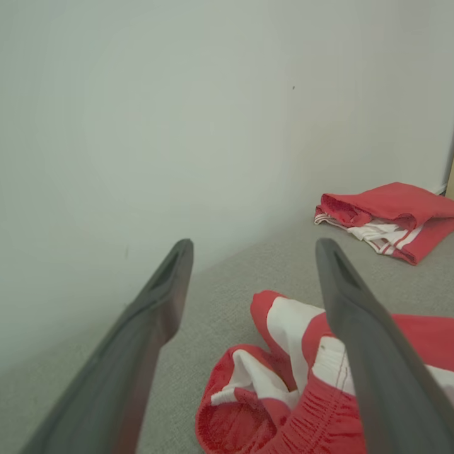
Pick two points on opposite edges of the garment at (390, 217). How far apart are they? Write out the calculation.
Real span ≈ 19.0 cm
Edges: (325, 193), (444, 237)
Span in the image = √((444 − 325)² + (237 − 193)²) = 127 px
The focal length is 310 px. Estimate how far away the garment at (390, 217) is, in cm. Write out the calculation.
Depth = focal length × real span / span in the image = 310 × 19.0 / 127 = 46.4 cm
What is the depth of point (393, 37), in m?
0.75
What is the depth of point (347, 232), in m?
0.47
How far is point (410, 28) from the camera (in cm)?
77.5
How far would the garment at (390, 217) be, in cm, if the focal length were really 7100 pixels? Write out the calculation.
Depth = focal length × real span / span in the image = 7100 × 19.0 / 127 = 1062.2 cm
